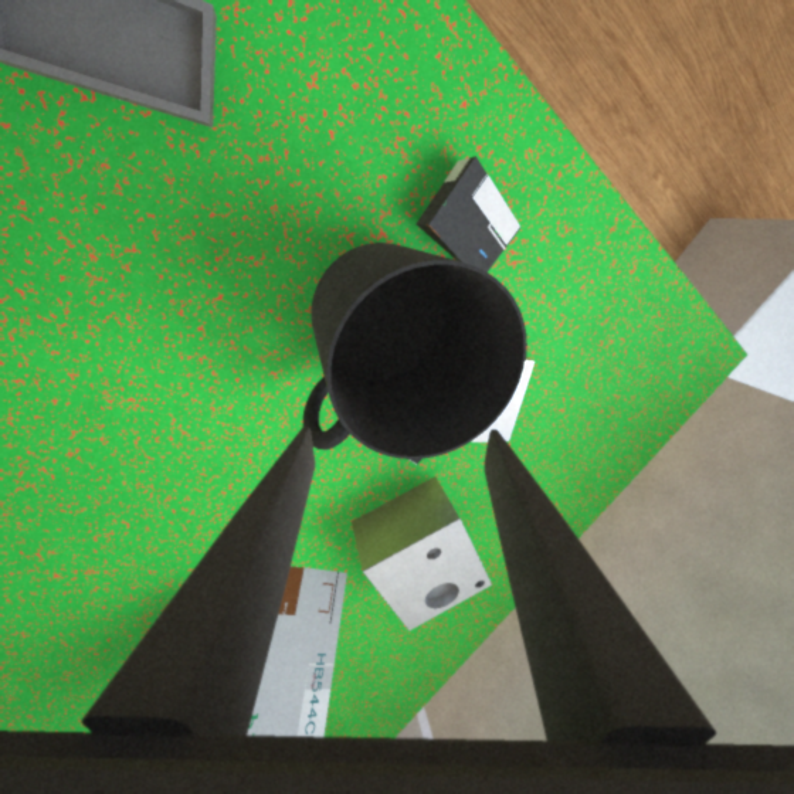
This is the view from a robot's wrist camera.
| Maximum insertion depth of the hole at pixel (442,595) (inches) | 0.4 |
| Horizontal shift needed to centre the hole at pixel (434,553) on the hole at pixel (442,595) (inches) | 2.2 |
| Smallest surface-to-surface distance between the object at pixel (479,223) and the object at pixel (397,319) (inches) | 0.5 |
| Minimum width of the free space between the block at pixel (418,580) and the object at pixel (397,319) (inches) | 4.4 |
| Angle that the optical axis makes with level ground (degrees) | 60 |
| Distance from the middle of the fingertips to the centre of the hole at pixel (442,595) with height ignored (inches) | 9.7 |
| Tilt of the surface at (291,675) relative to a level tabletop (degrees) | 49 |
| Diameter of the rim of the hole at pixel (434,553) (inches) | 0.5 |
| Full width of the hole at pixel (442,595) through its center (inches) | 1.3 |
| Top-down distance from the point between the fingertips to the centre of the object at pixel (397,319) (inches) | 1.2 |
